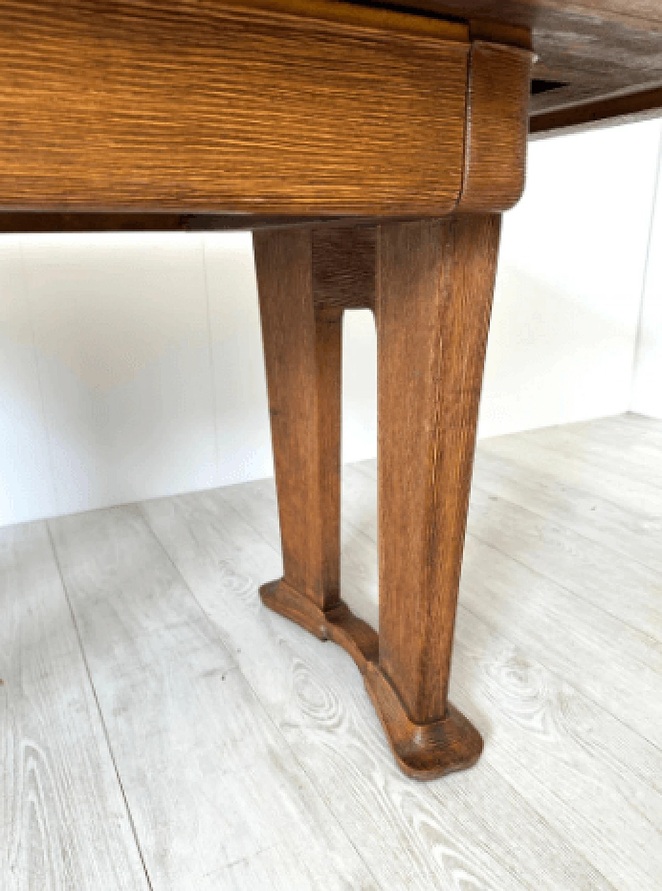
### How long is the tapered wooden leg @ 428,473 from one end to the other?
The physical length of the tapered wooden leg @ 428,473 comes to roughly 59.5 cm.

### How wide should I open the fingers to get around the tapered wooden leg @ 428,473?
In reality, the tapered wooden leg @ 428,473 is 9.7 cm wide.

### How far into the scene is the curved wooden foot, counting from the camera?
From the viewpoint of this photo, the curved wooden foot is 116.0 cm away.

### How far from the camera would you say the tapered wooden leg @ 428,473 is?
The camera sees the tapered wooden leg @ 428,473 at a depth of 103.7 cm.

